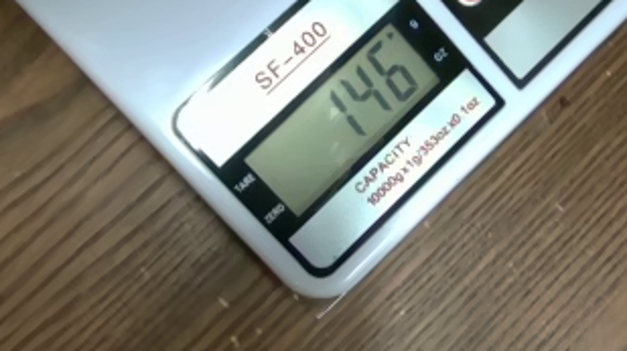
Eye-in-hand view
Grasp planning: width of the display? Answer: About 20 millimetres.
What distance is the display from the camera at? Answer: About 168 millimetres.
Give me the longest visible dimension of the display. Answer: About 51 millimetres.
